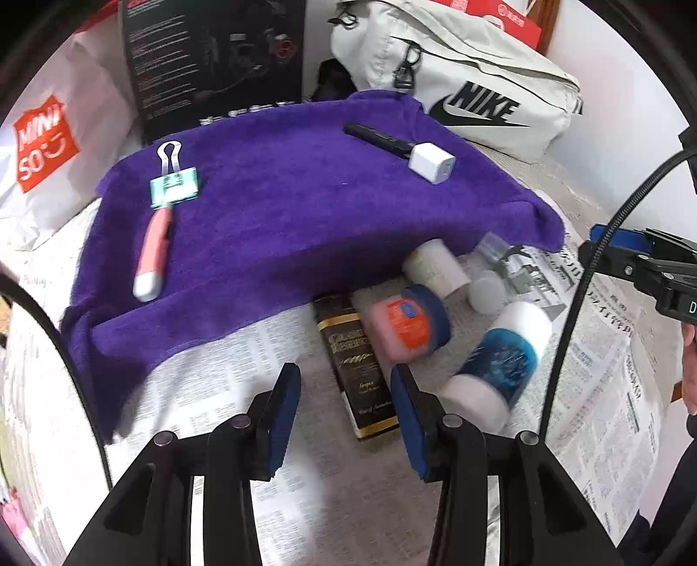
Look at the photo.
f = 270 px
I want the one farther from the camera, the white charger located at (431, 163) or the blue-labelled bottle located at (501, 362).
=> The white charger, it's more distant.
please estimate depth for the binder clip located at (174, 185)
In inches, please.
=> 6.7 inches or so.
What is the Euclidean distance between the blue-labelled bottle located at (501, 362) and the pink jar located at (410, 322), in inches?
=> Somewhere around 1.9 inches.
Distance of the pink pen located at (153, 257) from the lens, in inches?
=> Roughly 5.4 inches from the viewpoint.
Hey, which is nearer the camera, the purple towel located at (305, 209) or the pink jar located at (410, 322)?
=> The pink jar is the nearer one.
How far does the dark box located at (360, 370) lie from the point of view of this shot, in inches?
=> The camera is 4.8 inches from the dark box located at (360, 370).
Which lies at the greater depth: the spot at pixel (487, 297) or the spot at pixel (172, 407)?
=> Probably the spot at pixel (487, 297).
